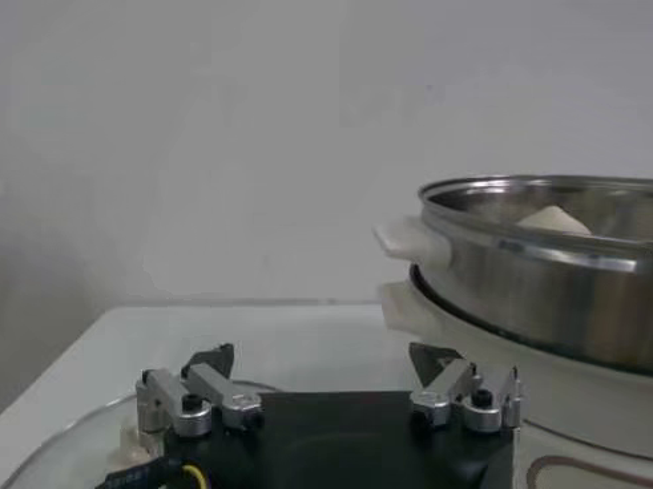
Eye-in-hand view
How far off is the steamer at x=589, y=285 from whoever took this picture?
Around 24.3 centimeters
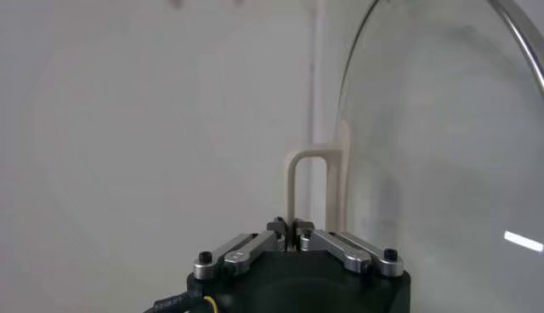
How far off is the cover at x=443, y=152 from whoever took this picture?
Around 16.7 centimeters
